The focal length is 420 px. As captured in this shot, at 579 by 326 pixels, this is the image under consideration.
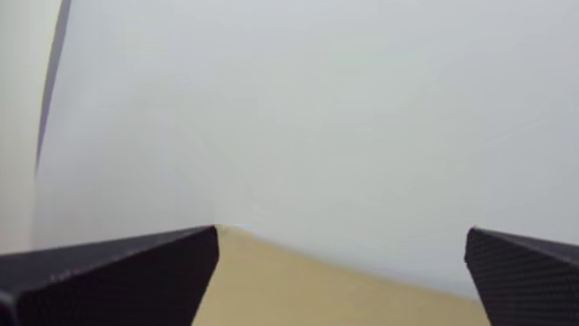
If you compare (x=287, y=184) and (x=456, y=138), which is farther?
(x=287, y=184)

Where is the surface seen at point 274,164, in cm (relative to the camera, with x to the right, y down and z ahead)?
(-2.2, 0.2, 60.0)

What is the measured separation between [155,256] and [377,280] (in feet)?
1.708

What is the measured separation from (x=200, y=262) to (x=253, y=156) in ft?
1.661

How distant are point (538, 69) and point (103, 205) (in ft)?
2.381

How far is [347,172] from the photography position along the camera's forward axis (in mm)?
577

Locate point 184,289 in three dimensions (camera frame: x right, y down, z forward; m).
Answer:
(-0.025, 0.029, 0.093)

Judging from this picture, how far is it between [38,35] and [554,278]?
874 millimetres

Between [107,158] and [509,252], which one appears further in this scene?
[107,158]

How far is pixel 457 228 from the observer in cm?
55.2

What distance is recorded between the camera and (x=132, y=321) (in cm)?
7.1

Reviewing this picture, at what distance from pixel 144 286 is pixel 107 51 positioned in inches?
26.48

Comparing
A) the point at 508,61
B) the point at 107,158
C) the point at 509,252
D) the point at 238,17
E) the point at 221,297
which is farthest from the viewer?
the point at 107,158

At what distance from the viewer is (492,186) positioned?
0.532m

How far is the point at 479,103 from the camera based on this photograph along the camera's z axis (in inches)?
20.56

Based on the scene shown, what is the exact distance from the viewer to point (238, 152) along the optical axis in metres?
0.610

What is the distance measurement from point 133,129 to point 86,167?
0.430 feet

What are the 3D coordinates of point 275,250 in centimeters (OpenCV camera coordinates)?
(-2.1, 12.5, 59.3)

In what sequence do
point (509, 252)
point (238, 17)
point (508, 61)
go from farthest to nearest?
point (238, 17) → point (508, 61) → point (509, 252)

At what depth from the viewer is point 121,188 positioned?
0.670 meters

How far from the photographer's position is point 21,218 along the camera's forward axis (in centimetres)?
75.9

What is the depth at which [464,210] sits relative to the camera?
54.6 cm

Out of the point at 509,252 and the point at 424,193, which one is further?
the point at 424,193
